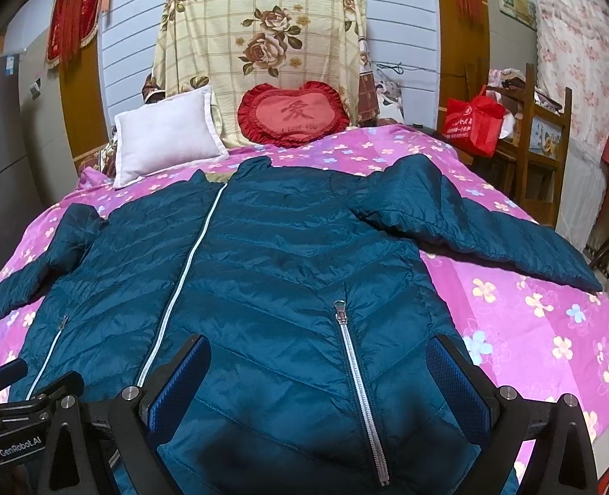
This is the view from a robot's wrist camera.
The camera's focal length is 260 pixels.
Could you estimate how far pixel (x=281, y=250) is from the camera? (in cm) Roughly is fine. 31
Determine whether pixel (x=281, y=334) or pixel (x=346, y=145) is closer to the camera. pixel (x=281, y=334)
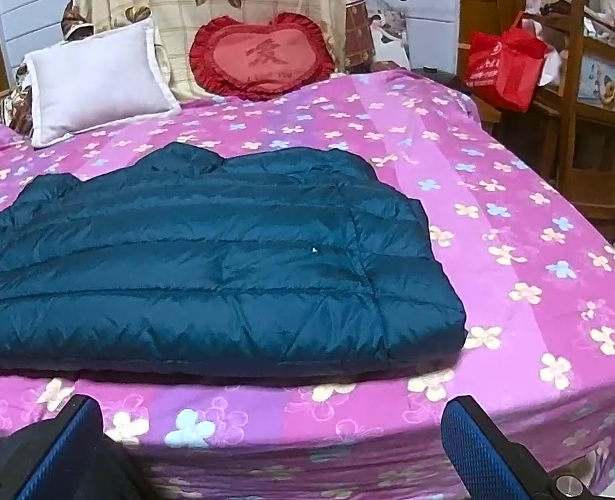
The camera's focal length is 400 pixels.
Could you estimate how far pixel (x=320, y=64) is from the camera? (in cm) Roughly is fine. 124
Determine whether pixel (x=392, y=304) or pixel (x=344, y=125) is closer to the camera. pixel (x=392, y=304)
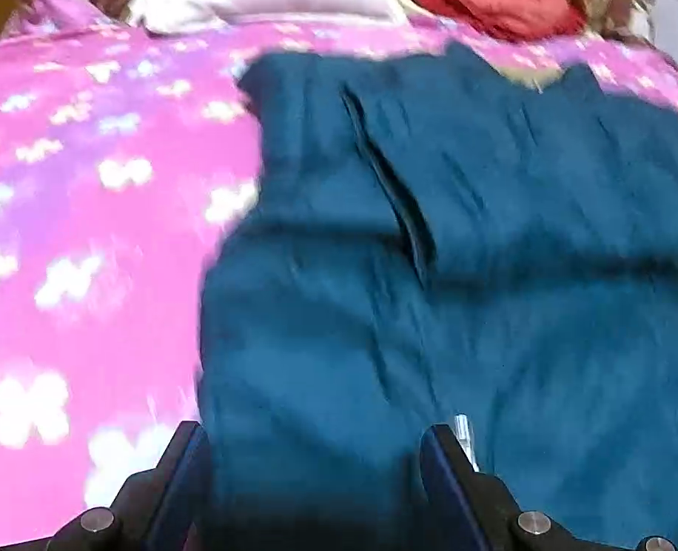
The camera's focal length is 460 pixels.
Could you estimate how far pixel (x=288, y=341) is from the camera? (in cm) Roughly is fine. 16
Determine whether pixel (x=92, y=246) or pixel (x=117, y=546) is closer to the camera. pixel (x=117, y=546)
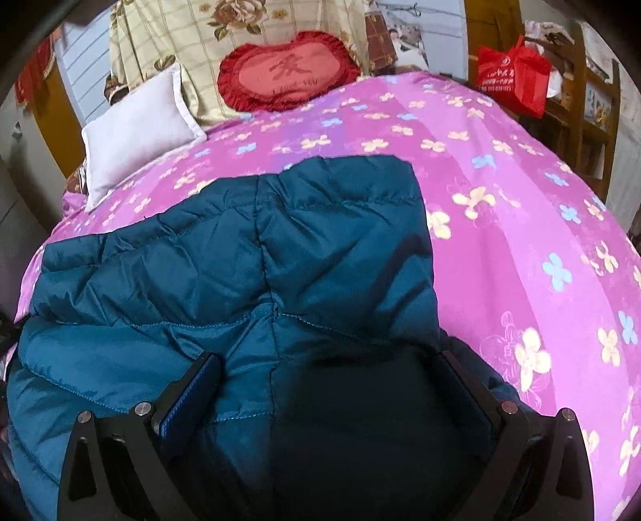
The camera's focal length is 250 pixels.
Could you estimate how far pixel (x=418, y=162) is from the camera? (in cm) Roughly is fine. 25
Determine whether pixel (x=193, y=387) or pixel (x=357, y=237) is closer to the camera. pixel (x=193, y=387)
